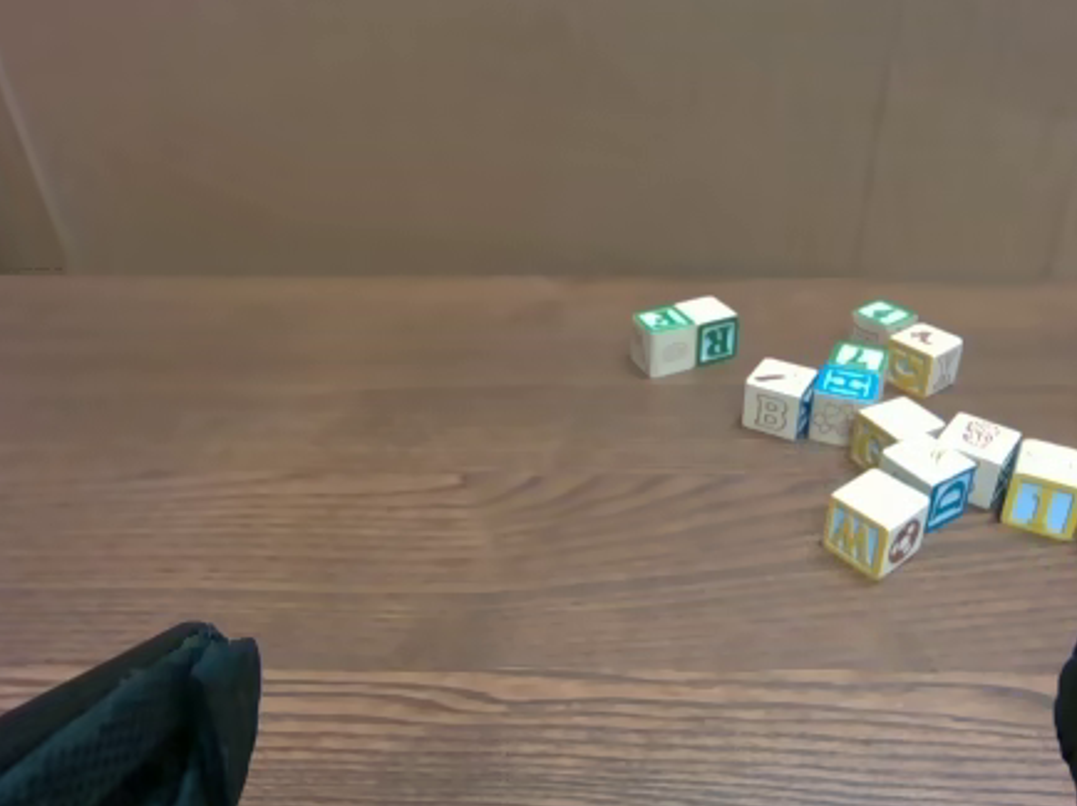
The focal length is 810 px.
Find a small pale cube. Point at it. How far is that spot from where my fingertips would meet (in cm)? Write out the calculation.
Where the fingertips would meet: pixel (619, 671), depth ≈ 9.5 cm
Small pale cube: pixel (877, 517), depth ≈ 32.9 cm
Forward = object depth - fingertip depth = 32.9 - 9.5 = 23.4 cm
Right of the fingertips ≈ 10.3 cm
Down from the fingertips ≈ 2.0 cm
Distance = √(forward² + right² + down²) = √(23.4² + 10.3² + 2.0²) = 25.6 cm
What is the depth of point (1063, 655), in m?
0.303
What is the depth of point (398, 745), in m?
0.272
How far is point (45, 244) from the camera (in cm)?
68.2
